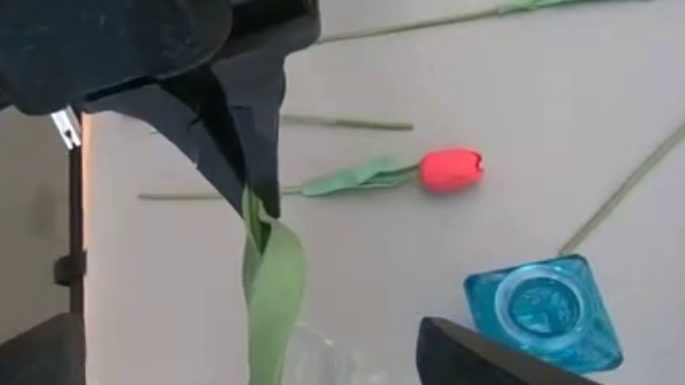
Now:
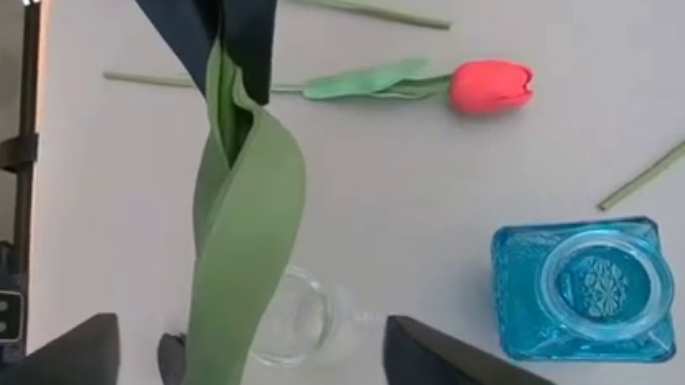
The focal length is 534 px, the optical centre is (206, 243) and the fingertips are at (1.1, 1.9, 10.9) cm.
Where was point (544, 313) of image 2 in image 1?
[507, 337]
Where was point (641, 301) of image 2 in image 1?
[575, 317]
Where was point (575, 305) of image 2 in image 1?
[528, 326]
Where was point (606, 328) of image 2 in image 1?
[554, 340]
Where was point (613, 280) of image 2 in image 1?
[552, 303]
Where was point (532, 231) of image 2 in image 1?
[491, 274]
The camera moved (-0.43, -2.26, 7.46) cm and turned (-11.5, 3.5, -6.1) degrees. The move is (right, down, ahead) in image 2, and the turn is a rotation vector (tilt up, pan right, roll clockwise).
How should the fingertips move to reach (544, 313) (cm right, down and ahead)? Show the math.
Match in image 1: (507, 337)
Lens distortion: small
Corrected for the turn = (507, 337) rotated by (11.5, -3.5, 6.1) degrees = (455, 256)
Parallax in x = 455 − 544 = -89 px
Pixels from centre = 455 − 206 = 249 px
Depth = (focal length × move right − pixels from centre × move ahead) / parallax = (534 × (-0.43) − 249 × 7.46) / (-89) = (-229.62 − 1857.54) / (-89) = -2087.16 / (-89) = 23.5 cm
Right of the camera = (x − centre x) × depth / focal length = (544 − 206) × 23.5 / 534 = 14.9 cm
Down from the camera = (y − centre y) × depth / focal length = (313 − 243) × 23.5 / 534 = 3.1 cm
From the fingertips = (right, down, depth) − fingertips = (14.9, 3.1, 23.5) − (1.1, 1.9, 10.9) = (13.8, 1.2, 12.6) cm
Between the fingers? no
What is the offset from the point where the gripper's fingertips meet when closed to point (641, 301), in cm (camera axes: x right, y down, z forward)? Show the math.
Match in image 1: (575, 317)
Lens distortion: small
Corrected for the turn = (575, 317) rotated by (11.5, -3.5, 6.1) degrees = (520, 244)
Parallax in x = 520 − 641 = -121 px
Pixels from centre = 520 − 206 = 314 px
Depth = (focal length × move right − pixels from centre × move ahead) / parallax = (534 × (-0.43) − 314 × 7.46) / (-121) = (-229.62 − 2342.44) / (-121) = -2572.06 / (-121) = 21.3 cm
Right of the camera ≈ 17.6 cm
Down from the camera ≈ 2.4 cm
From the fingertips = (right, down, depth) − fingertips = (17.6, 2.4, 21.3) − (1.1, 1.9, 10.9) = (16.5, 0.5, 10.4) cm
Between the fingers? no
